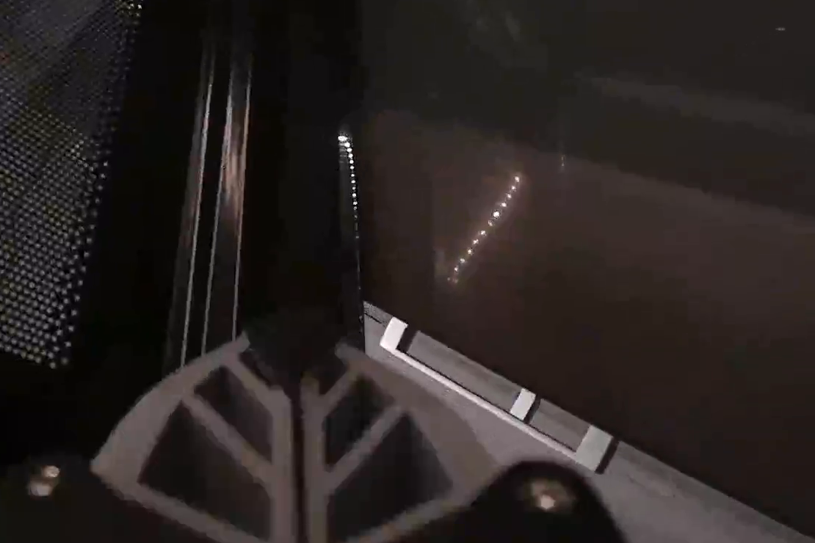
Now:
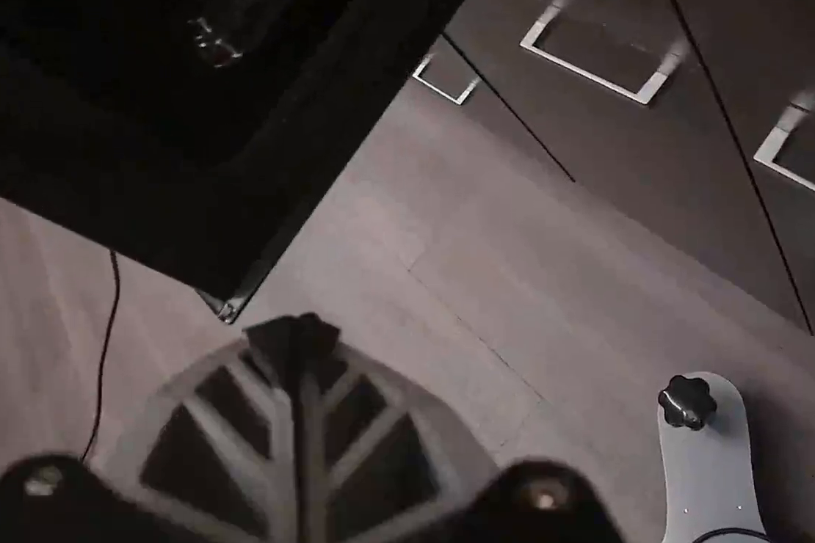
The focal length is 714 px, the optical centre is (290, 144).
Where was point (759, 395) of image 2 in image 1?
hidden
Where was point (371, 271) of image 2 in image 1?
hidden
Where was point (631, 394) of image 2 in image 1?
hidden
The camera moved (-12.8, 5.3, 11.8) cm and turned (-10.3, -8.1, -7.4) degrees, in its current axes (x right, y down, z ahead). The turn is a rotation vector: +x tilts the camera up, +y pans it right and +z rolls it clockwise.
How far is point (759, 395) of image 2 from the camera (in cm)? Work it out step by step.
Same point in image 1: hidden, so can't triangulate
Depth by eye ≈ 79.9 cm
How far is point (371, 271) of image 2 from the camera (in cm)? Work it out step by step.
Same point in image 1: hidden, so can't triangulate
Depth by eye ≈ 129.8 cm
